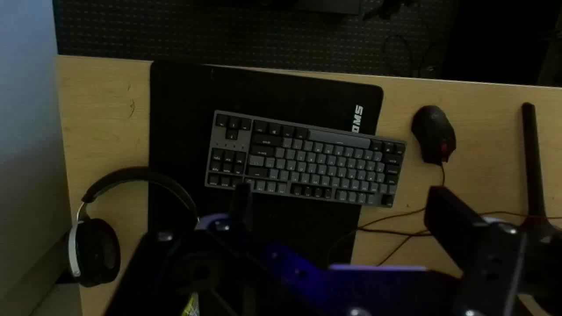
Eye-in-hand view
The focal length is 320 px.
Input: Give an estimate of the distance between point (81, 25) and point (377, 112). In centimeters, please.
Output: It's about 126.6 centimeters.
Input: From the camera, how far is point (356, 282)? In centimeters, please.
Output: The camera is 8.7 centimeters from point (356, 282).
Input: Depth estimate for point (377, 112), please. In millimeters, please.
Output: It's roughly 582 millimeters from the lens.
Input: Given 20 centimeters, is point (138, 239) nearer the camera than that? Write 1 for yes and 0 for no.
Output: 0
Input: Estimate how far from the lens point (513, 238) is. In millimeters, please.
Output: Its depth is about 110 millimeters.
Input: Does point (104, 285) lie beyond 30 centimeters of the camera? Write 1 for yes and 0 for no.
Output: 1
